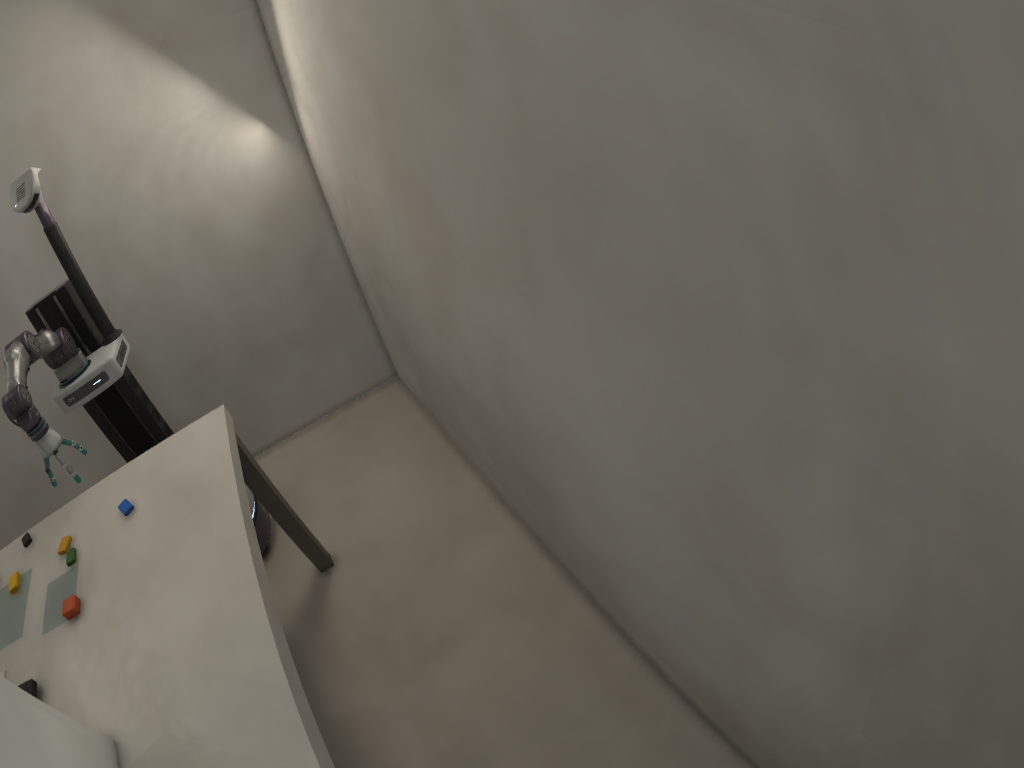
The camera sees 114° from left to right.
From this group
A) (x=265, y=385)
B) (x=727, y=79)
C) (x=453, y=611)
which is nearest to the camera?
(x=727, y=79)

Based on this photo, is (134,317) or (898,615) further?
(134,317)

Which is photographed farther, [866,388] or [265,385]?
[265,385]

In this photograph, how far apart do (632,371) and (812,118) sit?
0.412m

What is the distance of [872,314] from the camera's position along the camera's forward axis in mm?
306

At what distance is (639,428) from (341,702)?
51.57 inches

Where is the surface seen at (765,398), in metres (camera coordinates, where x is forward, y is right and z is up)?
(0.453, 0.242, -0.014)

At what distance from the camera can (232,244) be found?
1.867 metres

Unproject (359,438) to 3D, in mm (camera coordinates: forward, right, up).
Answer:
(2283, -698, -249)

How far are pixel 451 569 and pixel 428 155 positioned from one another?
1.304m

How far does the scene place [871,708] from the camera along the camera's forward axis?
0.472 meters

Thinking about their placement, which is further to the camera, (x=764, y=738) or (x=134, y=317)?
(x=134, y=317)

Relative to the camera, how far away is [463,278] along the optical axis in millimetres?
1021

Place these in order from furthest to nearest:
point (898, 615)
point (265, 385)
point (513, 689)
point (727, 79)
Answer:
1. point (265, 385)
2. point (513, 689)
3. point (898, 615)
4. point (727, 79)

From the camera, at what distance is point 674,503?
0.719m

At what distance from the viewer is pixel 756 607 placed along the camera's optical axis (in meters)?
0.640

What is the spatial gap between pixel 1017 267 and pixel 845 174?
130 millimetres

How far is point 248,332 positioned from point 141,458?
0.935m

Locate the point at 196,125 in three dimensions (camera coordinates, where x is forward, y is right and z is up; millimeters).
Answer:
(1563, -1221, 1000)

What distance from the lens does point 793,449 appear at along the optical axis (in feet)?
1.469

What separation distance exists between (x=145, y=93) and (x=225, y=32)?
0.384 m

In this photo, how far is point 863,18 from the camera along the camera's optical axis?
19.7 centimetres

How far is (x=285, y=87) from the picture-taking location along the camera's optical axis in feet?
5.513
